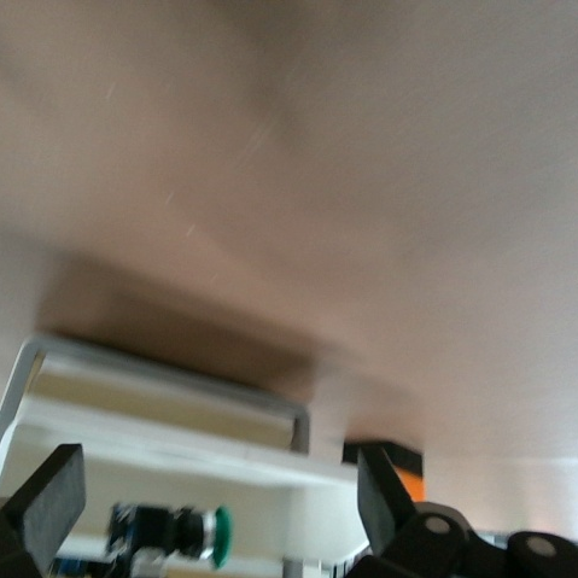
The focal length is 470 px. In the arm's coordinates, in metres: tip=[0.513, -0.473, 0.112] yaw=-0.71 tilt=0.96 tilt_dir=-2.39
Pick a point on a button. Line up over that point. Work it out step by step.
Button: at (180, 533)
Spot straight below the gripper: (262, 212)
Offset right in the image ≈ -0.038 m
Offset up in the image ≈ -0.179 m
Image right, in the arm's axes = (cos(yaw), sin(yaw)) = (cos(-0.71), sin(-0.71)) = (0.758, -0.652)
Image up, in the arm's axes = (-sin(yaw), cos(yaw)) = (0.652, 0.758)
Move = offset right × image right + offset up × image up = -0.038 × (0.758, -0.652) + (-0.179) × (0.652, 0.758) = (-0.146, -0.111) m
Target = tip + move = (0.513, -0.473) + (-0.146, -0.111) = (0.367, -0.584) m
Distance to move = √((-0.146)² + (-0.111)²) = 0.183 m
Lined up before the move (within 0.02 m)? 0.183 ≥ 0.02, so no
